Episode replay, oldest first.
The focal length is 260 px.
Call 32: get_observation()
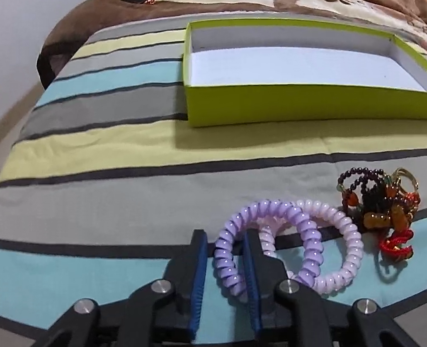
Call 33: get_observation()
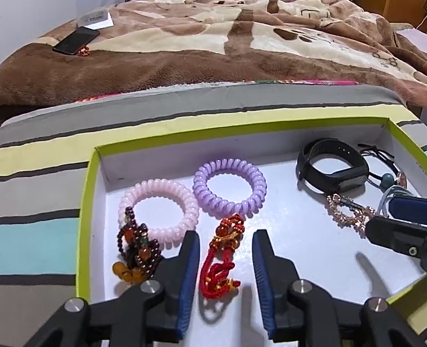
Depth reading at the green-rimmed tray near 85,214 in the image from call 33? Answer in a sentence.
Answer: I'd say 13.1 cm.
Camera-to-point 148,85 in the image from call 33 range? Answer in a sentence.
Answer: Its depth is about 43.8 cm.
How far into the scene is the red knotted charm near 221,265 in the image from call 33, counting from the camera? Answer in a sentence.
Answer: I'd estimate 13.0 cm.
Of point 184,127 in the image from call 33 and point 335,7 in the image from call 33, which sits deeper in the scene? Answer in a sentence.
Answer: My answer is point 335,7 in the image from call 33.
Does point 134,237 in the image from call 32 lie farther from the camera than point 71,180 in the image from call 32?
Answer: no
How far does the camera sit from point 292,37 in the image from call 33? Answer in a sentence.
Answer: That's 66.3 cm.
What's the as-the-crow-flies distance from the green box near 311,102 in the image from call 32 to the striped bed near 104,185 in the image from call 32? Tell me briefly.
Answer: Roughly 15.0 cm.
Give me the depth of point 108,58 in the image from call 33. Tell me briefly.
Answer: 53.2 cm from the camera.
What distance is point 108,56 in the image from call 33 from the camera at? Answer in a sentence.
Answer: I'd say 53.7 cm.
